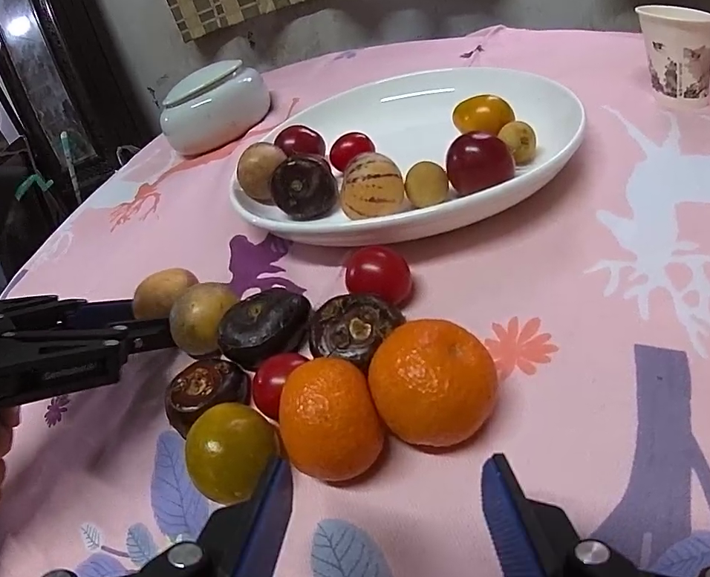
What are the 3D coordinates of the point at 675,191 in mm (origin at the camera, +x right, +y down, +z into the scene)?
(187, -65, 219)

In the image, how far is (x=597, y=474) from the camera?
0.133m

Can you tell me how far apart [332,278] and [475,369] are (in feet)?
0.404

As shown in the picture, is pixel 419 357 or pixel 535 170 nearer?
pixel 419 357

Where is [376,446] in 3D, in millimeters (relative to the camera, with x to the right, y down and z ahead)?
(7, 55, 151)

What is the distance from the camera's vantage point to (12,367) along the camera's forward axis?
5.69 inches

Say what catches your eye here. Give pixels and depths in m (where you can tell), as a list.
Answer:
- white oval plate (567, 134)
- paper cup (678, 56): 0.263 m
- tan round fruit (163, 292): 0.259 m
- yellow-green fruit (230, 454): 0.155 m

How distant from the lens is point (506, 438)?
15.6 centimetres

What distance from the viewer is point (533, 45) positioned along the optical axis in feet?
1.471

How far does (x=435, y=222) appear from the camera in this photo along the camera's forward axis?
0.222 meters

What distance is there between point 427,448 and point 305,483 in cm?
5.1

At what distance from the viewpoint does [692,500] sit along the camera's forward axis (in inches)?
4.35

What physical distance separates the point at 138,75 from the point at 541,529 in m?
1.746

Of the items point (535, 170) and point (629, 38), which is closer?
point (535, 170)

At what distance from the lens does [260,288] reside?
0.884 ft

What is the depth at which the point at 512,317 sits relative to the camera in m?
0.197

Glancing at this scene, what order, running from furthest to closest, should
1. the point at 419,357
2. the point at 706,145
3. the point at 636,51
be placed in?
the point at 636,51, the point at 706,145, the point at 419,357

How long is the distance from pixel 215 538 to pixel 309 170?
9.35 inches
